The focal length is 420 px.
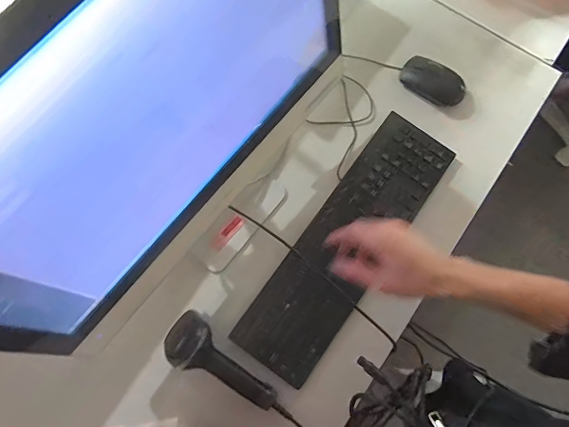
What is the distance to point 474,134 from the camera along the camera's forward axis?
2.320 feet

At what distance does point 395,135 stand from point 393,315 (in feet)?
0.932

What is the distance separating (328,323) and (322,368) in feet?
0.211

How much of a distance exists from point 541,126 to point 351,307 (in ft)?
4.058

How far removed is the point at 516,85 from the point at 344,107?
0.304 meters

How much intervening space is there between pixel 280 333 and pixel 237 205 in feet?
0.666

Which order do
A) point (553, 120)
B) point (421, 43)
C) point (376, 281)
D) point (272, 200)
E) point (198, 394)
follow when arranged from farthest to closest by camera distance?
1. point (553, 120)
2. point (421, 43)
3. point (272, 200)
4. point (198, 394)
5. point (376, 281)

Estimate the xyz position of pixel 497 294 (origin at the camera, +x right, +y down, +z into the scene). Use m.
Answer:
(0.241, 0.092, 0.471)

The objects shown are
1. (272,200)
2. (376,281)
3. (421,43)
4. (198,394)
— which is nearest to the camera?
(376,281)

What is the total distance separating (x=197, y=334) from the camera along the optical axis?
1.829ft

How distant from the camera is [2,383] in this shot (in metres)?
0.654

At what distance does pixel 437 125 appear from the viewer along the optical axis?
2.292ft

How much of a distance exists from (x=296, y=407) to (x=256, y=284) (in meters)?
0.182

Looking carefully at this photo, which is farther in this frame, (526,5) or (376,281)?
(526,5)

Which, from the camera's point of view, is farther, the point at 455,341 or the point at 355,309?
the point at 455,341

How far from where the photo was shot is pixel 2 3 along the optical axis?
1.583 meters

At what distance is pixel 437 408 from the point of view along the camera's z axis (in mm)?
505

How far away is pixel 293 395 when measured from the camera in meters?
0.592

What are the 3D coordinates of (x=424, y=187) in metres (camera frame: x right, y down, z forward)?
(0.223, -0.041, 0.665)

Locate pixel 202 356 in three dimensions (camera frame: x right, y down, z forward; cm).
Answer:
(-10.9, 19.0, 55.2)

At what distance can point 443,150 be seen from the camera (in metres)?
0.673

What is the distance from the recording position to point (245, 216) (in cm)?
63.2

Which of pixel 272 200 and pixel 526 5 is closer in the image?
pixel 272 200
